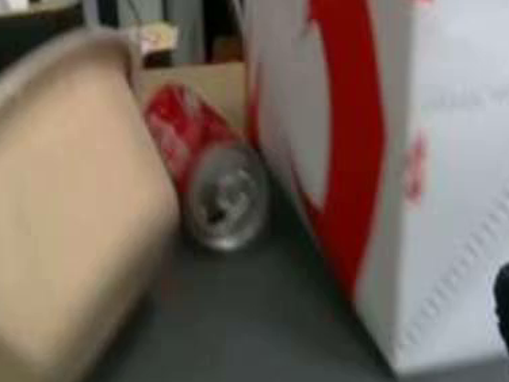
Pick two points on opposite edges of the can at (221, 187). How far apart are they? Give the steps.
True size: about 12.7 cm
Opposite edges: (183, 85), (243, 247)
Size in the image = sqrt((243 - 183)^2 + (247 - 85)^2) = 173 px
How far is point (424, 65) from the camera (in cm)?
26.1
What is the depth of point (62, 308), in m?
0.255
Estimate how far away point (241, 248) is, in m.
0.423
